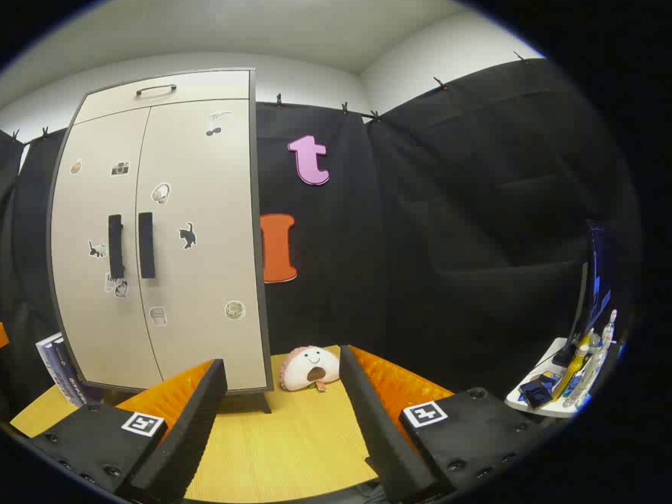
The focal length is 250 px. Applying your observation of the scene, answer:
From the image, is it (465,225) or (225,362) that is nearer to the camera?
(225,362)

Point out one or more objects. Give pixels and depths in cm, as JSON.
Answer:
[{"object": "table", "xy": [283, 439], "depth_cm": 44.5}, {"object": "cabinet", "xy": [201, 279], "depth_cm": 44.6}, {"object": "small plush toy", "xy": [310, 369], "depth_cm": 73.0}]

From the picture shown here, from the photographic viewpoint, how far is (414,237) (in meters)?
1.090

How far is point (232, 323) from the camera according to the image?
1.552 feet

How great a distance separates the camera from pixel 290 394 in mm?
673

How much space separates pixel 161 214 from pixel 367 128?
1.281m

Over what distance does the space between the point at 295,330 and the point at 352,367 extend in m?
1.008

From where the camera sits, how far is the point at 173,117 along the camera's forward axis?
40.8 centimetres

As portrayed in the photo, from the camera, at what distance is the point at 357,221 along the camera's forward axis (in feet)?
3.821

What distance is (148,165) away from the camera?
1.282ft

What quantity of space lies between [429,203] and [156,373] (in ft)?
3.897

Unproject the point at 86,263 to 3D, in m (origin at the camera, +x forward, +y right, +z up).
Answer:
(0.326, -0.545, -0.026)

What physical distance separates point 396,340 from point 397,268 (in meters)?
0.413

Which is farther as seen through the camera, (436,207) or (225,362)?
(436,207)

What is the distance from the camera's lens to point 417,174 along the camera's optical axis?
1.053 metres

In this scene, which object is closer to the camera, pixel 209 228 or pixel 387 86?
pixel 209 228

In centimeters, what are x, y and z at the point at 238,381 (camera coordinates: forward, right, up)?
(47.7, -21.7, -36.0)

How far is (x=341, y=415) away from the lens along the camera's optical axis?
568 millimetres
